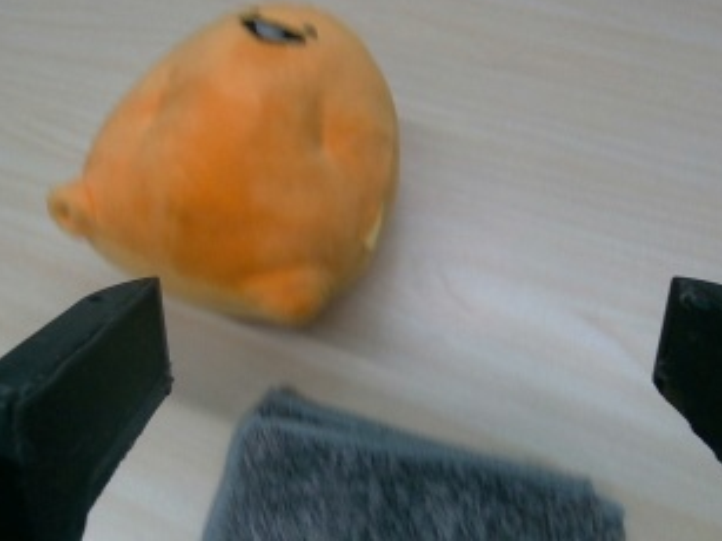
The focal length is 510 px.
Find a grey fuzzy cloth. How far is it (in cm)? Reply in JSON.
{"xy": [398, 483], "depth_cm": 19.1}
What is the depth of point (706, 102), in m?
0.31
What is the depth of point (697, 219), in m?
0.27
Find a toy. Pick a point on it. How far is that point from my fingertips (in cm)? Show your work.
Where the fingertips would meet: pixel (406, 288), depth ≈ 11.2 cm
Toy: pixel (245, 165), depth ≈ 17.5 cm
Forward = object depth - fingertip depth = 17.5 - 11.2 = 6.3 cm
Right of the fingertips ≈ -5.0 cm
Down from the fingertips ≈ -3.8 cm
Straight-line distance = √(forward² + right² + down²) = √(6.3² + (-5.0)² + (-3.8)²) = 8.9 cm
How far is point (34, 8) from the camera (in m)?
0.38
